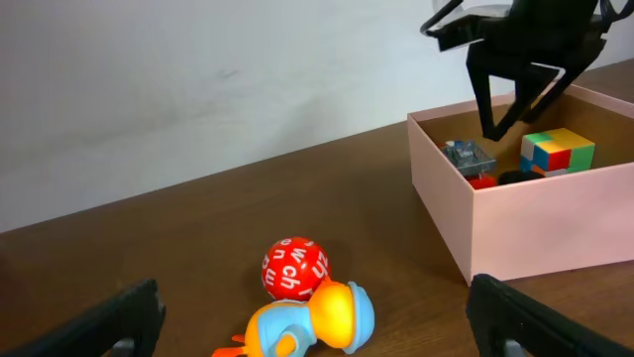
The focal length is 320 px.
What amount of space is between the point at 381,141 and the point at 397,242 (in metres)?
0.271

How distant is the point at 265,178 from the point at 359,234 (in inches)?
9.45

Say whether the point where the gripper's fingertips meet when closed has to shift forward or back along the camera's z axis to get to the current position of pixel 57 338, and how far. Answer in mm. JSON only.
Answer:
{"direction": "back", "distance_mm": 34}

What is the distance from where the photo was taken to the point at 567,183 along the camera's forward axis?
0.225 meters

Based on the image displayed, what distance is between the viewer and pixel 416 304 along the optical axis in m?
0.279

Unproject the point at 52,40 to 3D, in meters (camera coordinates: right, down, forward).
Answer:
(-0.409, -0.214, 0.491)

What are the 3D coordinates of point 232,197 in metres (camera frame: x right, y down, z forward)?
(-0.139, 0.030, 0.523)

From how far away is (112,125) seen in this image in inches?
22.05

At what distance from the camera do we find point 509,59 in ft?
0.865

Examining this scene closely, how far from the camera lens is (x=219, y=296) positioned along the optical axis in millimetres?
341

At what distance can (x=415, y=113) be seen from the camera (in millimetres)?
378

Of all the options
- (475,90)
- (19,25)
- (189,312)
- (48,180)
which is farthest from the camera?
(48,180)

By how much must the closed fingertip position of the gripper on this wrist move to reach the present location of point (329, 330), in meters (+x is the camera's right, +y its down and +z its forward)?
(0.010, 0.078, 0.142)

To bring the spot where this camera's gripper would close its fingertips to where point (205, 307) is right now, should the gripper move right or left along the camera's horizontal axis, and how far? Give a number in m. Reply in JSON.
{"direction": "left", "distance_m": 0.115}

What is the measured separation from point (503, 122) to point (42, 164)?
2.353 ft

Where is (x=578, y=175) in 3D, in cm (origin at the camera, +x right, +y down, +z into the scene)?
(18.1, -0.3, 22.2)

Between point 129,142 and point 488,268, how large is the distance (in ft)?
1.943

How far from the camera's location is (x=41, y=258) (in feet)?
1.609

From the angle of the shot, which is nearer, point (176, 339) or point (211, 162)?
point (176, 339)

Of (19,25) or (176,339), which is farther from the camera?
(19,25)

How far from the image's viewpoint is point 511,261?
26.7 cm

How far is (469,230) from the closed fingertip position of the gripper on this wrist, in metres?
0.203

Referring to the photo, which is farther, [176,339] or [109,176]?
[109,176]

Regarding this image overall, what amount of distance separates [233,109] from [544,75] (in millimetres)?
475

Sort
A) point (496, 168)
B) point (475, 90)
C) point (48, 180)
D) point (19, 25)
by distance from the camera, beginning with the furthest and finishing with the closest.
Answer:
point (48, 180) > point (19, 25) > point (496, 168) > point (475, 90)

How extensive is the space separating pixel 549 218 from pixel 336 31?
45.2cm

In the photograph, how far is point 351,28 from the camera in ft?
1.844
